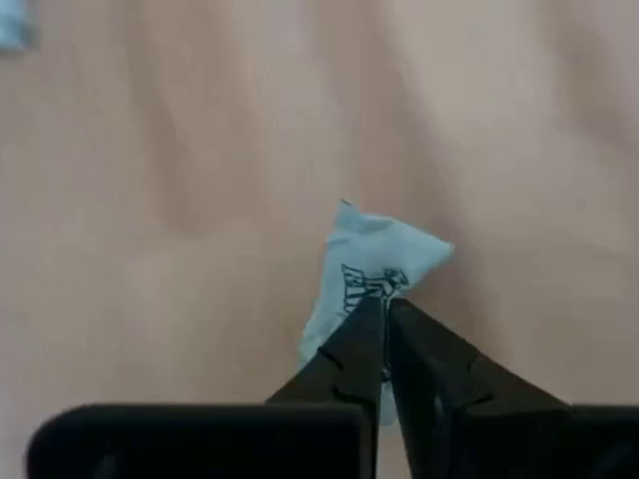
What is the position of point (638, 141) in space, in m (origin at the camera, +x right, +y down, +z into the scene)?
(0.085, -0.026, 0.110)

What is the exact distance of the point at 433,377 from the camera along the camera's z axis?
0.07 m

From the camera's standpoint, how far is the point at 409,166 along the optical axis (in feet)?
0.39

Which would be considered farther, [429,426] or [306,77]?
[306,77]

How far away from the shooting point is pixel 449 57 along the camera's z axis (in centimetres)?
11.9

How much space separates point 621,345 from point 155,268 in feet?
0.42

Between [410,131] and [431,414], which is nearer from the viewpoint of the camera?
[431,414]

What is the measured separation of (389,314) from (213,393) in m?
0.06

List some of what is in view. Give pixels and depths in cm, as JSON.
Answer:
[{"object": "crumpled pale-green-and-white paper sachet", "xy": [370, 260], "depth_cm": 11.2}]

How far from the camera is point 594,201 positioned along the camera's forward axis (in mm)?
111

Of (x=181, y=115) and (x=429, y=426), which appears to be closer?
(x=429, y=426)

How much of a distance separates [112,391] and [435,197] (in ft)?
0.35

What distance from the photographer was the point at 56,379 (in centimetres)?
12.9

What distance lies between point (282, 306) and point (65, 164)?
0.08m

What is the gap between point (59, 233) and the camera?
13.2 cm

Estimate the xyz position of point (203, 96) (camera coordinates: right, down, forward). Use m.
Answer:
(-0.034, -0.042, 0.128)

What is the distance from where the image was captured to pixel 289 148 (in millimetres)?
124

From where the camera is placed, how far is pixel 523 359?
111mm
